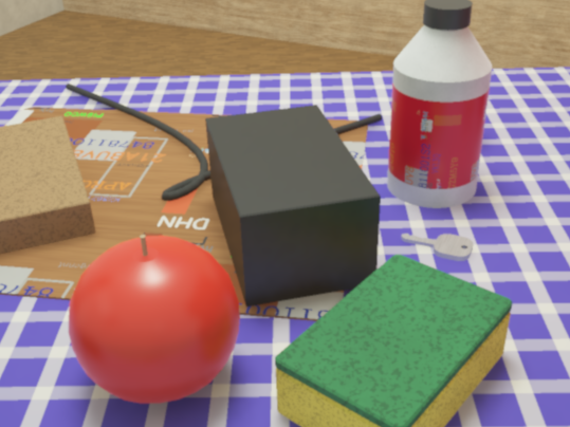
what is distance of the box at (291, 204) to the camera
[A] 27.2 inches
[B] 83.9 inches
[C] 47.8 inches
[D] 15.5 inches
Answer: [D]
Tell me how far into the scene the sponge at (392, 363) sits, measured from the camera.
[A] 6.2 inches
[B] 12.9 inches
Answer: [B]
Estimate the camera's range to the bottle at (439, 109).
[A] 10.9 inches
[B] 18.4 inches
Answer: [B]
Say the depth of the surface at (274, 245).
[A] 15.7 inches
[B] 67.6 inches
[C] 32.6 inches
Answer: [A]
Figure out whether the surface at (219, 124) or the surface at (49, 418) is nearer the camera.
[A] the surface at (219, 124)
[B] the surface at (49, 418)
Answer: [B]
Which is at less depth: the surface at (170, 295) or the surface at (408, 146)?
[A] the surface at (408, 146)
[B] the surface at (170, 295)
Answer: [B]
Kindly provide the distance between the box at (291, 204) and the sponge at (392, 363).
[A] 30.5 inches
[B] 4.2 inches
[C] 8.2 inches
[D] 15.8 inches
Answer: [B]
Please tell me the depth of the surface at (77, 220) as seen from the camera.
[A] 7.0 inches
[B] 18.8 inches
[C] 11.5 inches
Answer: [B]
